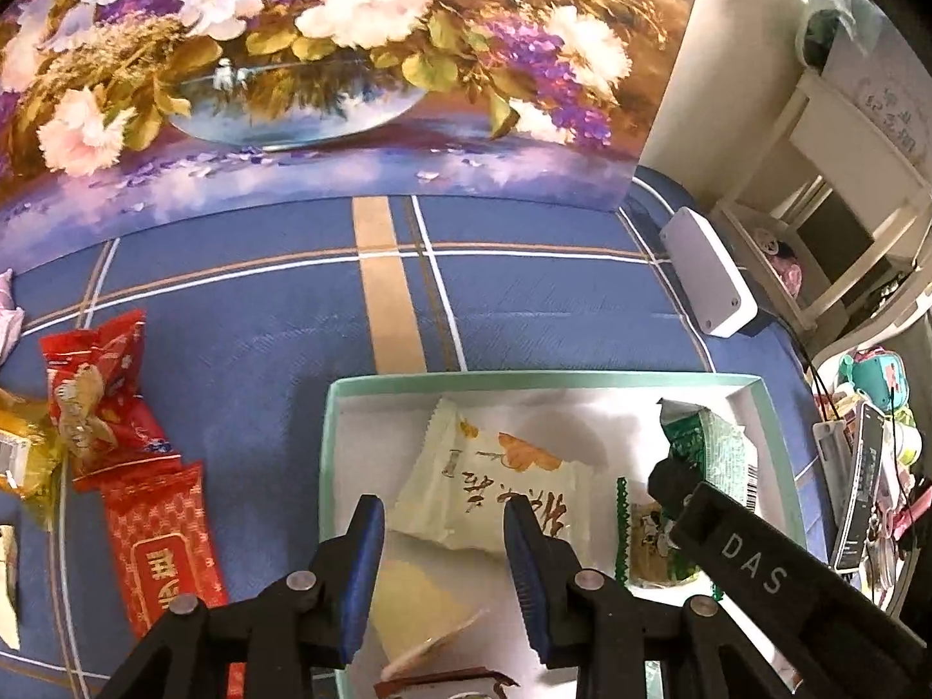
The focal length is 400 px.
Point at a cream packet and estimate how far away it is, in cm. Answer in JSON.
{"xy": [451, 502], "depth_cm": 16.4}
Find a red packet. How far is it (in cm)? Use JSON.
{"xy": [158, 516], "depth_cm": 14.1}
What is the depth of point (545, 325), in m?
0.24
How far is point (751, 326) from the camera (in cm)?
27.6
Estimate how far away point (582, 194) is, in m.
0.29
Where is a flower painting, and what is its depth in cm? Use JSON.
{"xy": [286, 121], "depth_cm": 19.5}
